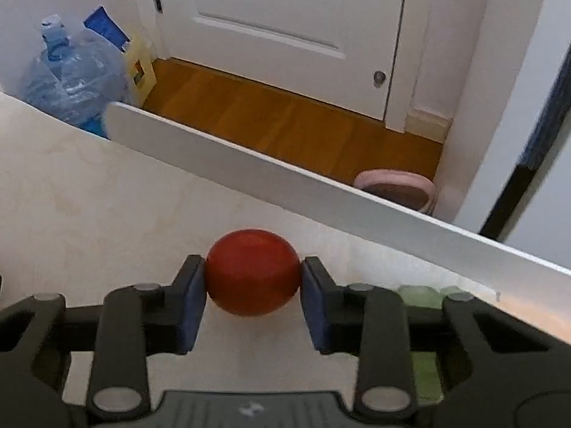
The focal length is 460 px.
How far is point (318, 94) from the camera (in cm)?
135.0
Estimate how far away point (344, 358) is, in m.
0.158
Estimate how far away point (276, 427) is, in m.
0.051
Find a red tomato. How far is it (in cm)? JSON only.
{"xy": [252, 267], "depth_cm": 12.9}
